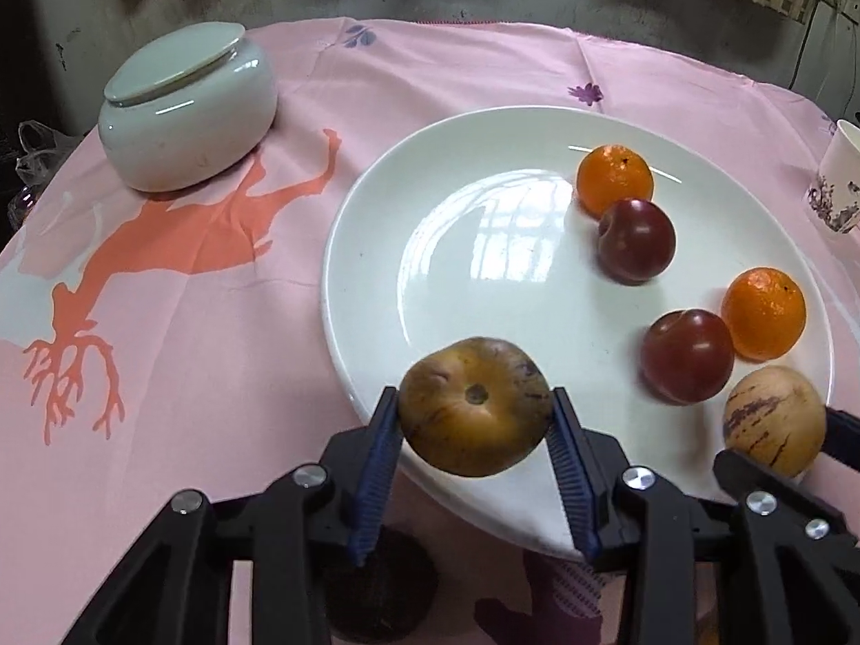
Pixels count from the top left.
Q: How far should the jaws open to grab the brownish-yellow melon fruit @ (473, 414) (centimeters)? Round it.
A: 4
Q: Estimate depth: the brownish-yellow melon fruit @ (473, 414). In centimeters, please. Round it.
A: 10
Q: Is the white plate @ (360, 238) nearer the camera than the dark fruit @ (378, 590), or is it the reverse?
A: dark fruit
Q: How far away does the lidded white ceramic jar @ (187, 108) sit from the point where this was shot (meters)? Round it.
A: 0.19
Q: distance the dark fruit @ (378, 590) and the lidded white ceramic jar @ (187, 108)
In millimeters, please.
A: 260
